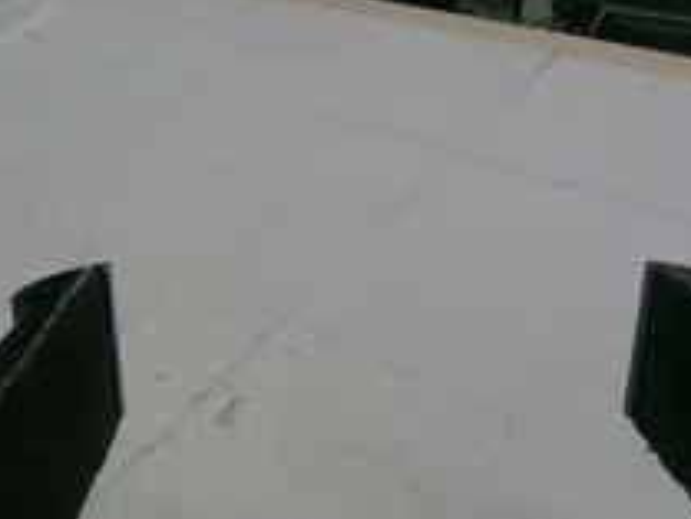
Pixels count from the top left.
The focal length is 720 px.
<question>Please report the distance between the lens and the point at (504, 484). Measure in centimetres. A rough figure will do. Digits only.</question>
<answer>18</answer>
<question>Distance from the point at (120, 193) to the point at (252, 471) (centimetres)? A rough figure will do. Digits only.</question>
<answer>15</answer>
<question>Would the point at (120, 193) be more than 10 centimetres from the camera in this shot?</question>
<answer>Yes.</answer>
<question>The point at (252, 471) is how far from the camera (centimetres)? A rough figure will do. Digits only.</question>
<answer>18</answer>
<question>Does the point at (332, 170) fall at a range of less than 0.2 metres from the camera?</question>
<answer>No.</answer>
